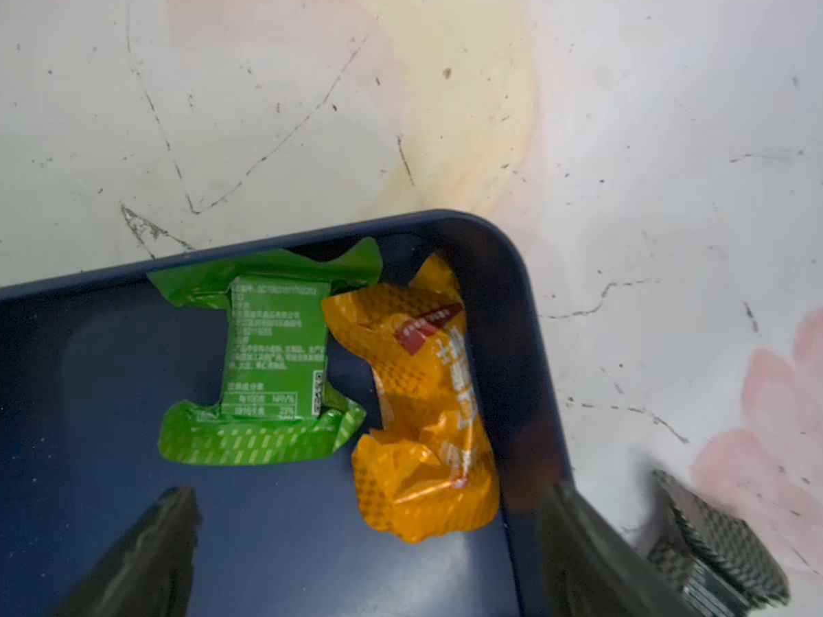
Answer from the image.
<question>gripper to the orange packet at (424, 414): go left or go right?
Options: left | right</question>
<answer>right</answer>
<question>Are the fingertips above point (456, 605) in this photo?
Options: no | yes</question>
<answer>yes</answer>
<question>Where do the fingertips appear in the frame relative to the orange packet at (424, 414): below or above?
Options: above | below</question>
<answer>below</answer>
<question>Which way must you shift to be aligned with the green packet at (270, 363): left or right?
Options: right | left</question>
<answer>left</answer>
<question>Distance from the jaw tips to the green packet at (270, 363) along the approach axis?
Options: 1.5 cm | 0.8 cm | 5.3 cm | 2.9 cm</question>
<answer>5.3 cm</answer>
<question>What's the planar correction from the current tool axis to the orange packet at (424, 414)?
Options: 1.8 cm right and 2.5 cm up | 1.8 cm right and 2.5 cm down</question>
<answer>1.8 cm right and 2.5 cm down</answer>
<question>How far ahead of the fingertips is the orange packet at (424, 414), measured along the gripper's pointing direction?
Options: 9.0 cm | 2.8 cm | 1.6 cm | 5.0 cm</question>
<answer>5.0 cm</answer>
